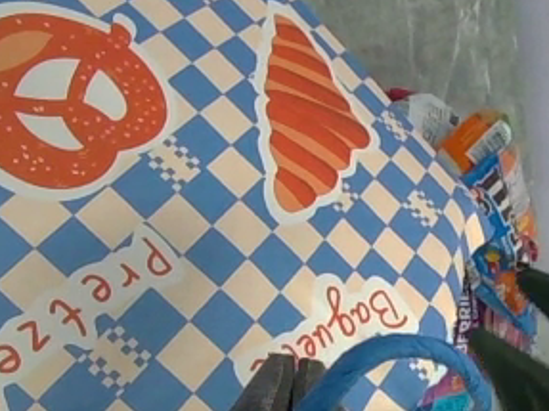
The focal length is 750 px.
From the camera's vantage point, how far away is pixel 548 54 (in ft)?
2.456

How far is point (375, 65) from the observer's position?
59.1 cm

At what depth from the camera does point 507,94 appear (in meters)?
0.713

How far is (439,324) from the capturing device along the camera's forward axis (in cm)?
25.0

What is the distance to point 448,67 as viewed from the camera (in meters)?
0.653

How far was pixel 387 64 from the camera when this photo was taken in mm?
599

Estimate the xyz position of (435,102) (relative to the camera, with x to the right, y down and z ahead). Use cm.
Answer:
(11.1, -7.0, 51.7)

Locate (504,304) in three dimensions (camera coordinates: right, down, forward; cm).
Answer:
(15.3, 6.6, 48.5)

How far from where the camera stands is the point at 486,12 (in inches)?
27.21

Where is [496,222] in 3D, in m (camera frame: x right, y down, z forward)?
(0.140, 0.011, 0.466)

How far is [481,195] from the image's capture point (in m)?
0.463

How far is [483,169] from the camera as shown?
47.4 cm
